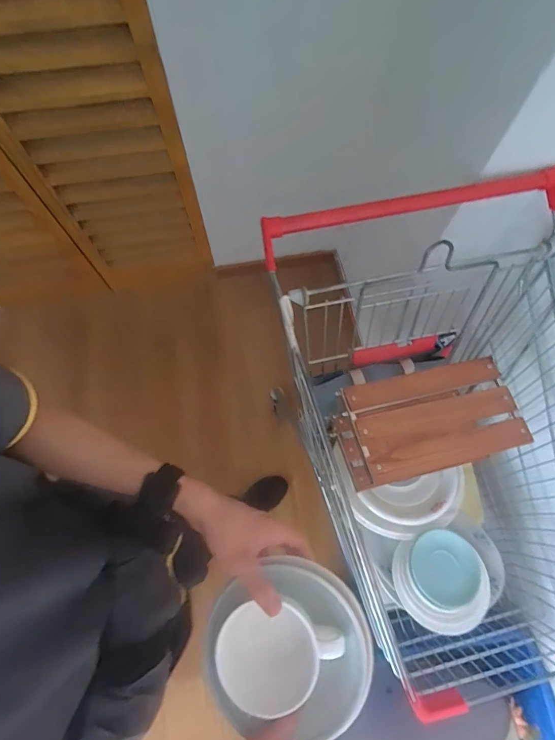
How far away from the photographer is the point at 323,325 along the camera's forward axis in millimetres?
702

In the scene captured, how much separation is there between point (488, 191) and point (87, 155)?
1075mm

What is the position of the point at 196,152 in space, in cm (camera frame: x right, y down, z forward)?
(-24.3, -65.2, 116.5)

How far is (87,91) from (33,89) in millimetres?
118

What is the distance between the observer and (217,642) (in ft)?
1.235

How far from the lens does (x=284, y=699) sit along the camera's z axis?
1.197 feet

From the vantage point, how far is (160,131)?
109.1cm

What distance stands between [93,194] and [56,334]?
2.633ft

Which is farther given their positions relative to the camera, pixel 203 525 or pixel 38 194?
pixel 38 194

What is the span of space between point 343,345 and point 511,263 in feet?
1.073

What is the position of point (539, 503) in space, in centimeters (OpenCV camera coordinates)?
(53.2, 27.3, 77.5)

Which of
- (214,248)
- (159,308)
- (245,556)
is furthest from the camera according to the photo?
(159,308)

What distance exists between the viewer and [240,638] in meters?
0.387

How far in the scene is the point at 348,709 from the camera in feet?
1.208

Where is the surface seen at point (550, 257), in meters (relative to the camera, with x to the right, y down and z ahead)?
(0.480, -0.198, 0.675)

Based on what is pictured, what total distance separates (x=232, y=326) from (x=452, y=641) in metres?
1.526

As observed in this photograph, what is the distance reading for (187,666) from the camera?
1.137m

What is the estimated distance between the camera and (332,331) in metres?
0.723

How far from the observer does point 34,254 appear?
1498 millimetres

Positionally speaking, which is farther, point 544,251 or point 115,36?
point 115,36

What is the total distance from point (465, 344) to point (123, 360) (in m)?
1.606

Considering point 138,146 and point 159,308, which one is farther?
point 159,308

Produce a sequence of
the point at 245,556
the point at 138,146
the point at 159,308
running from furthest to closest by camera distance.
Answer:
the point at 159,308
the point at 138,146
the point at 245,556
